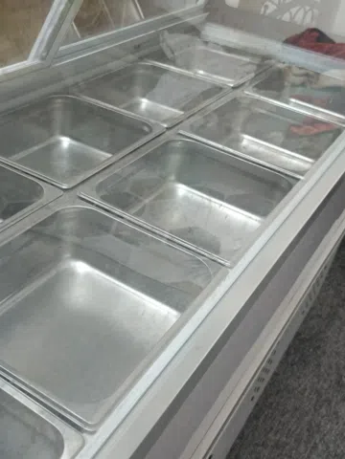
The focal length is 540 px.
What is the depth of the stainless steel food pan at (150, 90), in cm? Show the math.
Opposite edges: (76, 92), (225, 88)
Real size ≈ 35.2 cm
Apparent size = sqrt((225 - 76)^2 + (92 - 88)^2) = 149 px
Depth = focal length * real size / apparent size = 540 * 35.2 / 149 = 127.6 cm
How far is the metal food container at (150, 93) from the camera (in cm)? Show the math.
Opposite edges: (76, 92), (224, 88)
Real size ≈ 34.9 cm
Apparent size = sqrt((224 - 76)^2 + (92 - 88)^2) = 148 px
Depth = focal length * real size / apparent size = 540 * 34.9 / 148 = 127.3 cm
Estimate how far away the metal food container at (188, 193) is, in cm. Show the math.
Opposite edges: (81, 196), (294, 182)
Real size ≈ 37.0 cm
Apparent size = sqrt((294 - 81)^2 + (196 - 182)^2) = 213 px
Depth = focal length * real size / apparent size = 540 * 37.0 / 213 = 93.8 cm
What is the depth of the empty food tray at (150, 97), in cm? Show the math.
Opposite edges: (76, 92), (224, 88)
Real size ≈ 34.9 cm
Apparent size = sqrt((224 - 76)^2 + (92 - 88)^2) = 148 px
Depth = focal length * real size / apparent size = 540 * 34.9 / 148 = 127.3 cm
